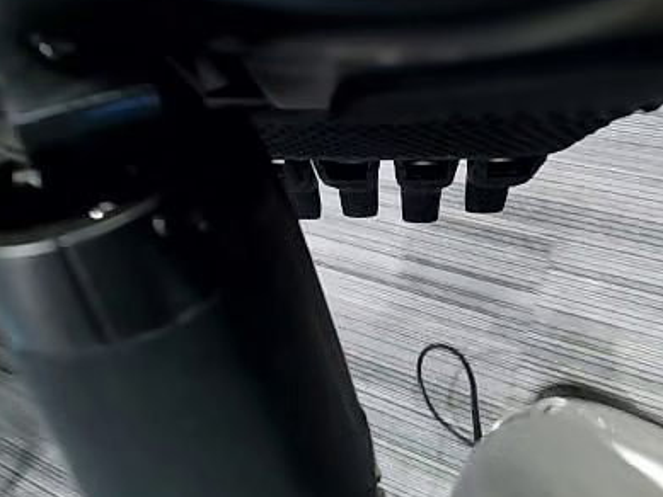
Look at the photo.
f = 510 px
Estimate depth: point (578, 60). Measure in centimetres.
6
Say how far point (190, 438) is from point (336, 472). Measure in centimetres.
2
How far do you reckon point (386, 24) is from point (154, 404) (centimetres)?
5
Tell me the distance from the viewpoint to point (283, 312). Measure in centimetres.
6
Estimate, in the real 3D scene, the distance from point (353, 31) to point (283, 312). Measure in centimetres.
3
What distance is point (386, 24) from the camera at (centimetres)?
6
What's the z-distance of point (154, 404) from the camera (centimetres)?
6
